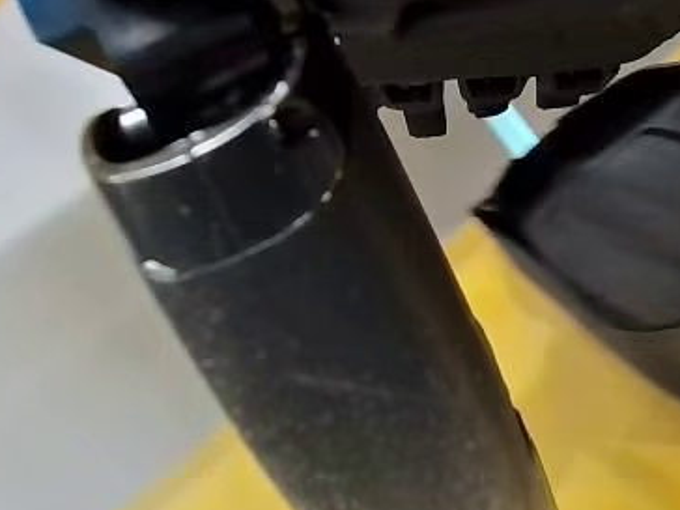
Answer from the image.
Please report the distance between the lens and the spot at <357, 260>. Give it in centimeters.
about 5.7 cm

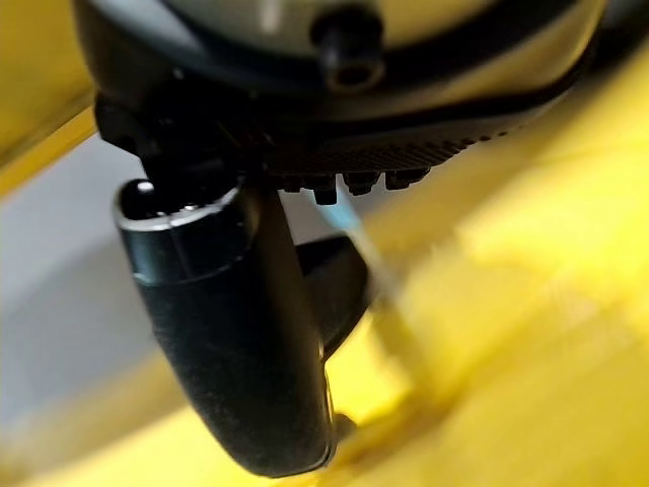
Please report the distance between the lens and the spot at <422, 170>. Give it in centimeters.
about 7.6 cm

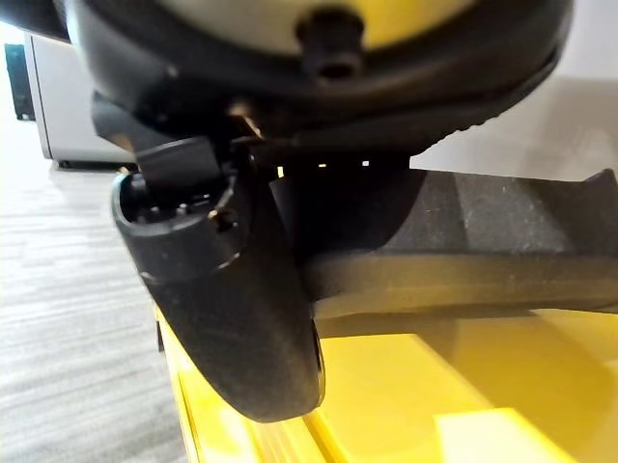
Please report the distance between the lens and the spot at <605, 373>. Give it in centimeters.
about 12.1 cm

